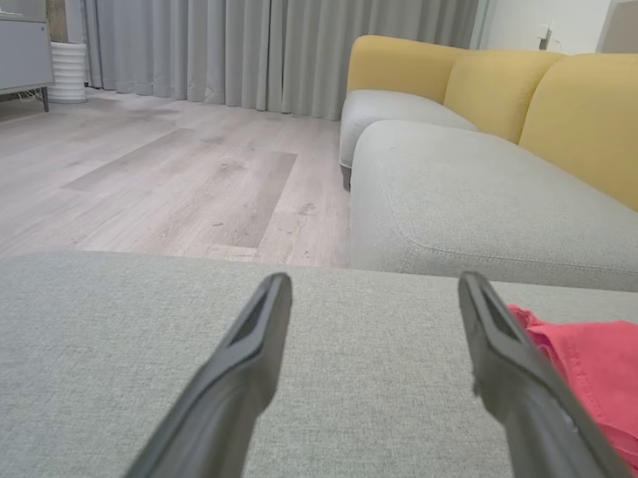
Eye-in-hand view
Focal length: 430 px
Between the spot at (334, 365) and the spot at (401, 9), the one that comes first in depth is the spot at (334, 365).
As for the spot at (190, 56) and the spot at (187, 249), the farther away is the spot at (190, 56).
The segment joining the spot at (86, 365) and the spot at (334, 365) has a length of 14 centimeters.
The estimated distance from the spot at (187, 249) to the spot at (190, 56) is 277 centimeters.
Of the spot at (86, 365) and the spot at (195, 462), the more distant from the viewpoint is the spot at (86, 365).
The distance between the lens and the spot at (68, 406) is 23 centimeters.
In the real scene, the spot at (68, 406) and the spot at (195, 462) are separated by 21 centimeters, point to point.
